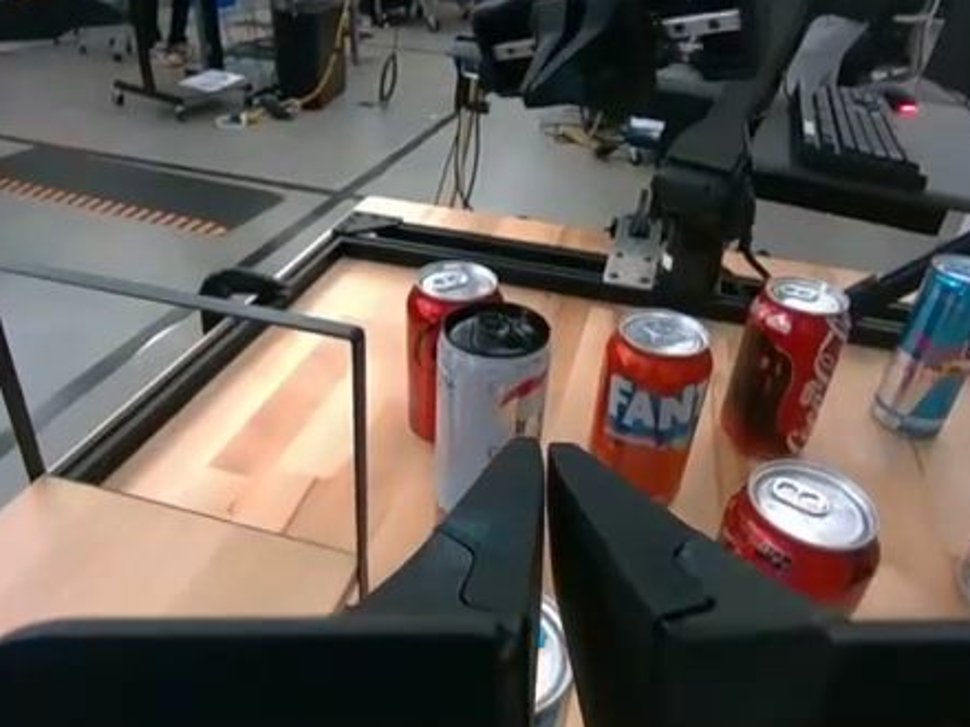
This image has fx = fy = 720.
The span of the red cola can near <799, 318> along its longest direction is 0.132 metres.
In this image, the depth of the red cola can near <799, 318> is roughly 0.467 metres.
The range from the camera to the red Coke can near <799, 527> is 0.296 metres.
